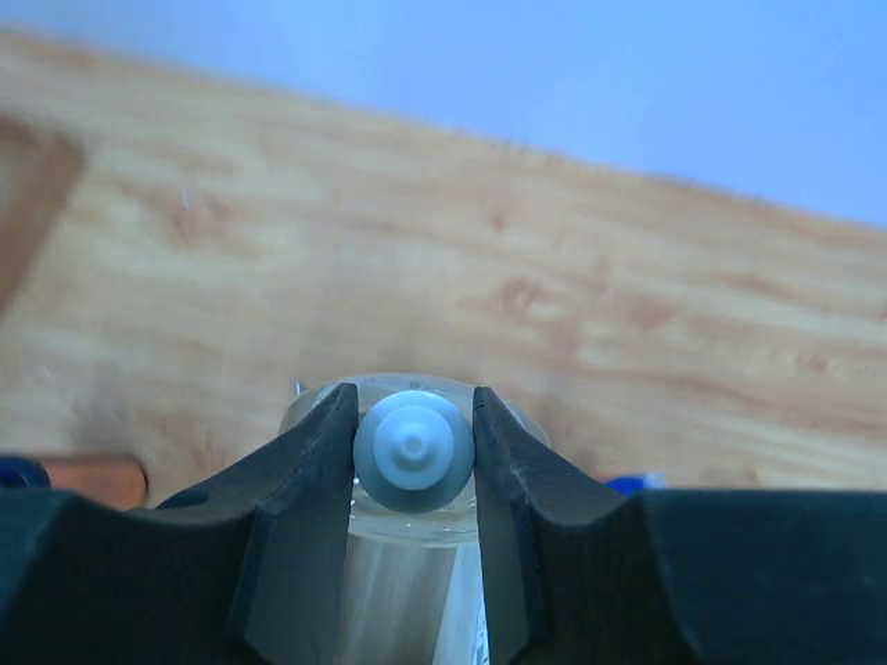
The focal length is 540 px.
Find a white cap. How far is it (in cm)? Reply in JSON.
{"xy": [413, 439], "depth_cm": 12.4}
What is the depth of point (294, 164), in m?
0.50
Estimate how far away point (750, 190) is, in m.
0.51
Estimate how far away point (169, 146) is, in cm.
49.7
